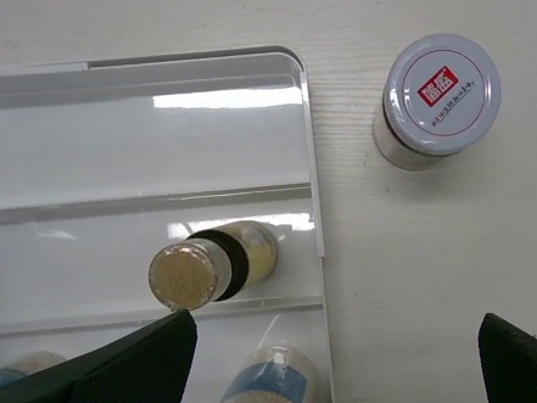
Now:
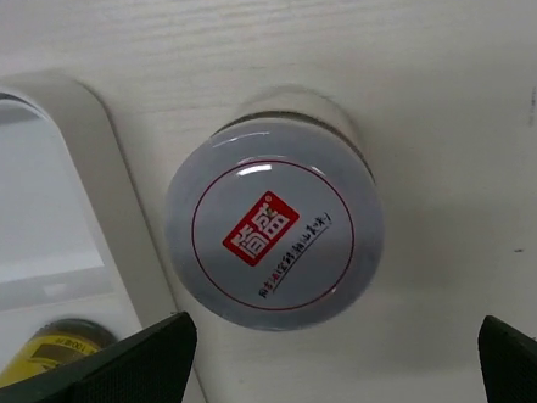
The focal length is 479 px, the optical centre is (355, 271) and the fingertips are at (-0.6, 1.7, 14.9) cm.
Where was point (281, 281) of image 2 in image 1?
[444, 117]
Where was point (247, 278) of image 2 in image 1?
[427, 113]
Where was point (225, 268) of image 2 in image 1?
[417, 106]
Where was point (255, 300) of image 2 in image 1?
[428, 127]
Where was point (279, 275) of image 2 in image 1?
[444, 114]
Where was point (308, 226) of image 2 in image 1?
[462, 87]
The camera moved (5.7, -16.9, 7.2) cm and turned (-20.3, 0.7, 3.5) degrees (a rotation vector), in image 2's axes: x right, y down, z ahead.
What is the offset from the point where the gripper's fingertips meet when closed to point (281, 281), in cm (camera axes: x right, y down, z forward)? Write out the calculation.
Same point in image 1: (444, 117)
Lens distortion: small
With the camera's turn undone = (444, 117) rotated by (20.3, -0.7, -3.5) degrees = (439, -111)
Disparity in y = -111 − 281 = -392 px
Pixels from centre = -111 − 271 = -382 px
Depth = (focal length × move down − pixels from centre × move ahead) / disparity = (479 × (-16.9) − (-382) × 7.2) / (-392) = (-8095.1 − (-2750.4)) / (-392) = -5344.7 / (-392) = 13.6 cm
Right of the camera = (x − centre x) × depth / focal length = (281 − 355) × 13.6 / 479 = -2.1 cm
Down from the camera = (y − centre y) × depth / focal length = (281 − 271) × 13.6 / 479 = 0.3 cm
From the fingertips = (right, down, depth) − fingertips = (-2.1, 0.3, 13.6) − (-0.6, 1.7, 14.9) = (-1.5, -1.4, -1.3) cm
Between the fingers? no
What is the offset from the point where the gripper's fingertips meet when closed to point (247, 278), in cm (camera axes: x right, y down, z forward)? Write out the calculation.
Same point in image 1: (427, 113)
Lens distortion: small
With the camera's turn undone = (427, 113) rotated by (20.3, -0.7, -3.5) degrees = (418, -115)
Disparity in y = -115 − 278 = -393 px
Pixels from centre = -115 − 271 = -386 px
Depth = (focal length × move down − pixels from centre × move ahead) / disparity = (479 × (-16.9) − (-386) × 7.2) / (-393) = (-8095.1 − (-2779.2)) / (-393) = -5315.9 / (-393) = 13.5 cm
Right of the camera = (x − centre x) × depth / focal length = (247 − 355) × 13.5 / 479 = -3.0 cm
Down from the camera = (y − centre y) × depth / focal length = (278 − 271) × 13.5 / 479 = 0.2 cm
From the fingertips = (right, down, depth) − fingertips = (-3.0, 0.2, 13.5) − (-0.6, 1.7, 14.9) = (-2.4, -1.5, -1.4) cm
Between the fingers? no
